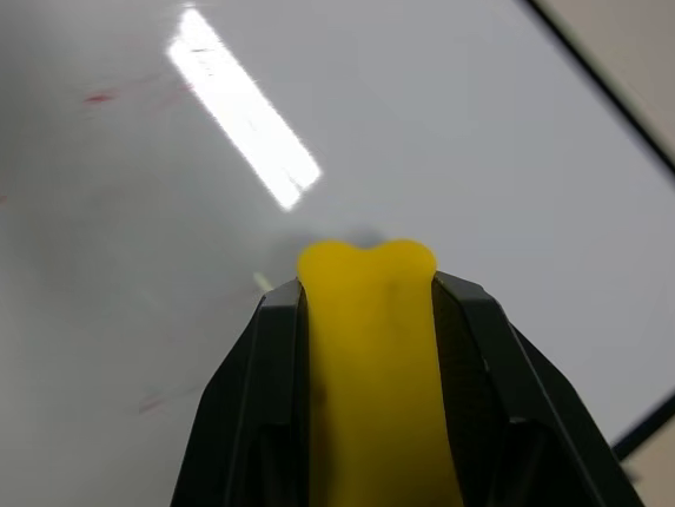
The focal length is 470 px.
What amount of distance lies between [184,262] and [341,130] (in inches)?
2.08

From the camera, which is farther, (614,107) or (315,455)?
(614,107)

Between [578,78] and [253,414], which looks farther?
[578,78]

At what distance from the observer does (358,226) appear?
12.1 cm

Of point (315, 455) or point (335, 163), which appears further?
point (335, 163)

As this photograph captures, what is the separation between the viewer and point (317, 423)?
3.32 inches

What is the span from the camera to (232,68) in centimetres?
12.2

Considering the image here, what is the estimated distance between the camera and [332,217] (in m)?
0.121

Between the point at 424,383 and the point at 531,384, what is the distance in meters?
0.025

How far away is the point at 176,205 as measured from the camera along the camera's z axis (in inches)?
4.55

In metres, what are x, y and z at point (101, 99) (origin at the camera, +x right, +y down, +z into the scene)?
(-0.060, -0.039, 0.116)

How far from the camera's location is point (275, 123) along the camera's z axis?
122 mm

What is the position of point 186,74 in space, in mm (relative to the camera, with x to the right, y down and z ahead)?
(-39, -47, 120)

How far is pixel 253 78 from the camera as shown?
4.80 inches

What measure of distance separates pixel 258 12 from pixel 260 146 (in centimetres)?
3.7

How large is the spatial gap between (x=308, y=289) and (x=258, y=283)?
0.085ft

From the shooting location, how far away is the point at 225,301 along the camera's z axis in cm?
11.4

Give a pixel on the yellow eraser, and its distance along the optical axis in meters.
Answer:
[372, 357], 0.089 meters
